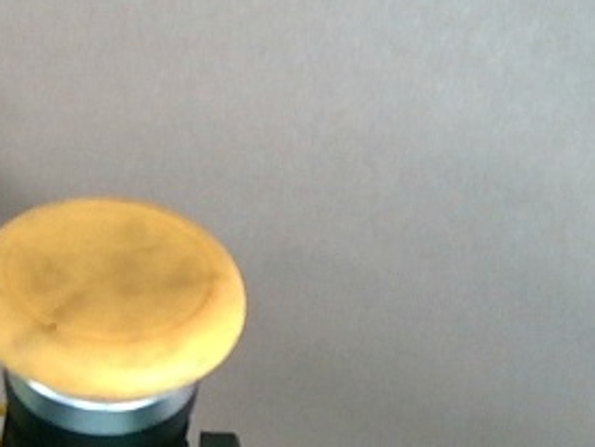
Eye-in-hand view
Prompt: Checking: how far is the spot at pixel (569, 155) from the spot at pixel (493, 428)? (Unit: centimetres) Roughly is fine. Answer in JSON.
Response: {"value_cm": 9}

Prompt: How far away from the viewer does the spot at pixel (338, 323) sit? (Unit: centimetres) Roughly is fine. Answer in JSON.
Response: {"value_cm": 26}

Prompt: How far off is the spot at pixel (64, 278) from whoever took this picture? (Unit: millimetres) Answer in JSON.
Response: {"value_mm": 106}

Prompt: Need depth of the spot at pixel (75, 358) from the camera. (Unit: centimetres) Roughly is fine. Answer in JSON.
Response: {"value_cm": 10}

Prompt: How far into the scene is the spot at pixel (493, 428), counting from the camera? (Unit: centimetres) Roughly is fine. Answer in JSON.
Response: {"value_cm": 29}

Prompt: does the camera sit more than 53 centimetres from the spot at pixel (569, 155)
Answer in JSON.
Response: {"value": false}

